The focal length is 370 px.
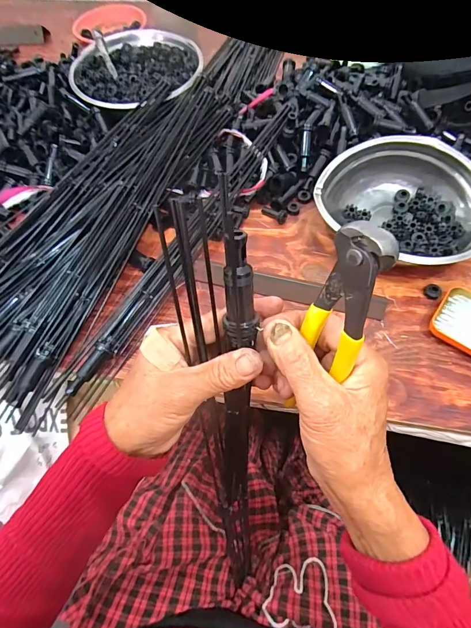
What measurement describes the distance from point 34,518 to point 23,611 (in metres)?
0.074

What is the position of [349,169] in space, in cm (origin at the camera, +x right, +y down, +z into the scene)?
(15.3, -19.5, 49.4)

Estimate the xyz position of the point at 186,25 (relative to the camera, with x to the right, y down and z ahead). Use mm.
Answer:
(-106, -622, 789)

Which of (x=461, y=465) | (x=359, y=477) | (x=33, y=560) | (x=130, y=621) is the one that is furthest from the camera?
(x=461, y=465)

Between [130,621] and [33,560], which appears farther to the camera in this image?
[130,621]

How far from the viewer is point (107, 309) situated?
0.473 meters

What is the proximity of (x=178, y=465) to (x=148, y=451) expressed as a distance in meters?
0.325

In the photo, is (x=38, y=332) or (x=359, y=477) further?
(x=38, y=332)

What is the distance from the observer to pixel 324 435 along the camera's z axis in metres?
0.212

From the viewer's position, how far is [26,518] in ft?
0.856

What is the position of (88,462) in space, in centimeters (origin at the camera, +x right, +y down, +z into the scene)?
(-9.6, 9.7, 23.9)

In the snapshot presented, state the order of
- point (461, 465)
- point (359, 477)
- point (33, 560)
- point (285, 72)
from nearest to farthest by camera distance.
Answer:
point (359, 477) < point (33, 560) < point (285, 72) < point (461, 465)

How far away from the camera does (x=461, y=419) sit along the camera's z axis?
39.0 centimetres

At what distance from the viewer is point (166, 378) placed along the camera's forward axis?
24.0 centimetres

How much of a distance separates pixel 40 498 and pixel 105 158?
0.467 meters

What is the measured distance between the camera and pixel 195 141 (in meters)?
0.557

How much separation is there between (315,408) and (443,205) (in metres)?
0.433

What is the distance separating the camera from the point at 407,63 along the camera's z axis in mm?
613

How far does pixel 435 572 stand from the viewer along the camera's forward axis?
0.215m

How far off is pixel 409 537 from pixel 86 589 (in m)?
0.374

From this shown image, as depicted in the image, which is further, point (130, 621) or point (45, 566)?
point (130, 621)

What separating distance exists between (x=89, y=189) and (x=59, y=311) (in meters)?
0.195

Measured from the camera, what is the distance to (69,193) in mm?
516
